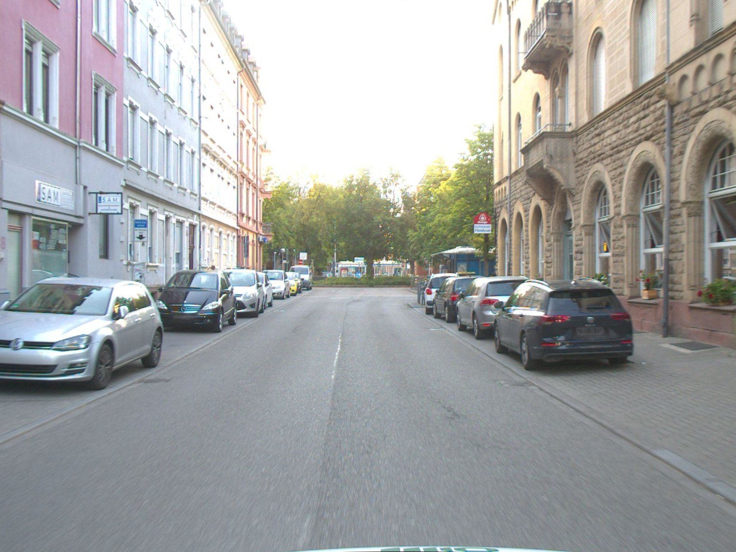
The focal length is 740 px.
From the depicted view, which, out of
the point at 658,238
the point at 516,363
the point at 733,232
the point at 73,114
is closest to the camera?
the point at 516,363

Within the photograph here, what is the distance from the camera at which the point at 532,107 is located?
27.5 meters

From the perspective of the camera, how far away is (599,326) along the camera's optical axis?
11579 mm

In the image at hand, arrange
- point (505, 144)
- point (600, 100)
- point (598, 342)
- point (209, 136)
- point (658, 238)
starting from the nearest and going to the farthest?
point (598, 342), point (658, 238), point (600, 100), point (505, 144), point (209, 136)

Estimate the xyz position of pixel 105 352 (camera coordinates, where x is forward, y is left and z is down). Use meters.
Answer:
(10.44, 3.62, 1.00)

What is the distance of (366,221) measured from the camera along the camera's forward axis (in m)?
79.6

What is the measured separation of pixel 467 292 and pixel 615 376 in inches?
359

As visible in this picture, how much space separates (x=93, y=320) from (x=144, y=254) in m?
19.8

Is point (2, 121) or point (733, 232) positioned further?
point (2, 121)

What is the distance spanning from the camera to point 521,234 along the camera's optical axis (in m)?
30.9

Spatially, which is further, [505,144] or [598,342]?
[505,144]

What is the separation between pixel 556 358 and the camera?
1188 cm

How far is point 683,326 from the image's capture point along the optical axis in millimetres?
14807

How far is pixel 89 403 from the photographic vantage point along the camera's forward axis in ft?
30.9

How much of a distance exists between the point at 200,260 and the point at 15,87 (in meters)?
22.0

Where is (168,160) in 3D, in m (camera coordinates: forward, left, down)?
(34.10, 9.04, -4.99)

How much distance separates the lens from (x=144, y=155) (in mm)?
29760

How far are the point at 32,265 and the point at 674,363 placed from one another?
51.8 feet

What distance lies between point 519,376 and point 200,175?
31.3 meters

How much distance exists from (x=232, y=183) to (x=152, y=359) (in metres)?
39.3

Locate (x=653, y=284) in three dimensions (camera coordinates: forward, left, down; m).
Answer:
(16.79, -6.56, 0.19)

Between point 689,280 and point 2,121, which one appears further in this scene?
point 2,121

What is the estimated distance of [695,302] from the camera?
569 inches
